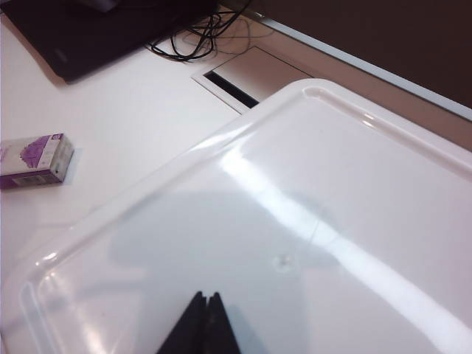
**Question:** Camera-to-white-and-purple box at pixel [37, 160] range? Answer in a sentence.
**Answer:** It's roughly 0.349 meters from the lens.

